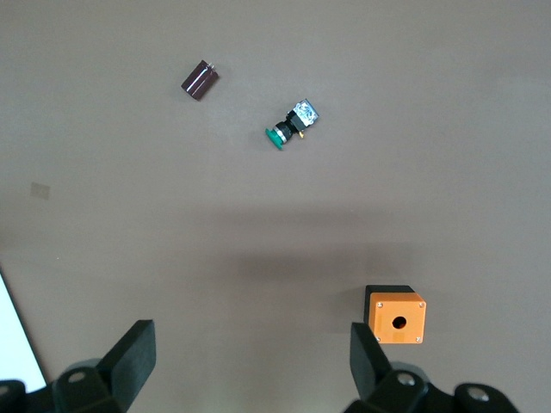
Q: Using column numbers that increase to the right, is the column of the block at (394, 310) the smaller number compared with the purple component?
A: no
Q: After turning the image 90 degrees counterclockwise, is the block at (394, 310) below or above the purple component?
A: above
